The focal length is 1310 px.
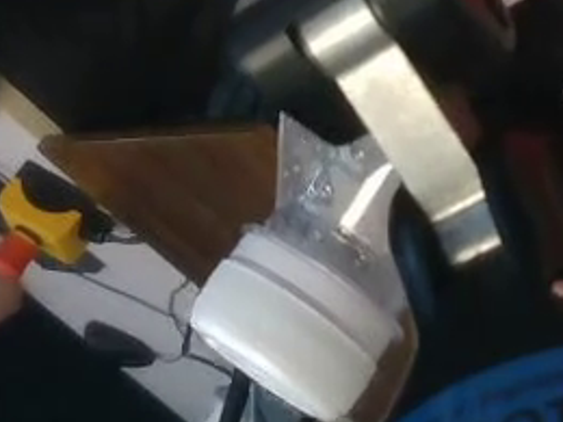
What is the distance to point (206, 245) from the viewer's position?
1158 mm

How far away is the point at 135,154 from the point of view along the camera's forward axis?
3.490 ft

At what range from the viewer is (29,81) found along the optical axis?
1.248m

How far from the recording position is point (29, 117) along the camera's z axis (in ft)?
4.076

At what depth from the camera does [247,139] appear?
90.7 centimetres

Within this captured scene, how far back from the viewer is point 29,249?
4.417ft

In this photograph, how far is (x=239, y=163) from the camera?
94.8cm
